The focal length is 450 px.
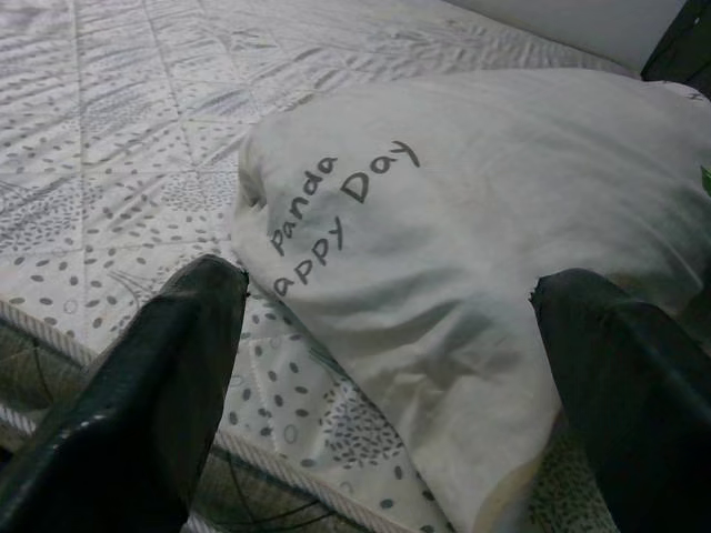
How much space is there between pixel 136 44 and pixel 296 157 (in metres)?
0.416

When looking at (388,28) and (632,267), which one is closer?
(632,267)

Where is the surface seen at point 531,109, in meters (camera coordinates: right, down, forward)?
(0.133, -0.115, 0.344)

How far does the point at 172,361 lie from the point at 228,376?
0.032 m

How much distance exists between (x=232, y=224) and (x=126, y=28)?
431mm

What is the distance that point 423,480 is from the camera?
256 millimetres

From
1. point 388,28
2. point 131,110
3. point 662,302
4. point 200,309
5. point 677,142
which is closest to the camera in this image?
point 200,309

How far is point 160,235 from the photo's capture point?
0.367 m

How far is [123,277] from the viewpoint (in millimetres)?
330

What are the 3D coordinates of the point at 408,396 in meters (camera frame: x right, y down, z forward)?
(0.030, 0.078, 0.261)

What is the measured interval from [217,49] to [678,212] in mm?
607

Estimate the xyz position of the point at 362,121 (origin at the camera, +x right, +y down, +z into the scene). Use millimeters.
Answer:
(5, -103, 337)

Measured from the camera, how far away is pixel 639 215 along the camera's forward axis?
29.8 centimetres

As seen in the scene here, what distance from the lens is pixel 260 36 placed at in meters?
0.735

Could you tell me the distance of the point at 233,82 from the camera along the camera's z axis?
0.594 meters

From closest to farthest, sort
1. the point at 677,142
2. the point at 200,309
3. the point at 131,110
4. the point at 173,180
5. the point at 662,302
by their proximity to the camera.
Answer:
the point at 200,309 < the point at 662,302 < the point at 677,142 < the point at 173,180 < the point at 131,110

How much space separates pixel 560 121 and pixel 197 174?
0.319m

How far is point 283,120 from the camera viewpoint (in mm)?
379

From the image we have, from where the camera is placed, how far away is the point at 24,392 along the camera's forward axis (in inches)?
11.43

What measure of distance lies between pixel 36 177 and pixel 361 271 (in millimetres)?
301

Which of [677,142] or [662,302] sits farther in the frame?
[677,142]

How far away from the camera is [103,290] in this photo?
318 millimetres
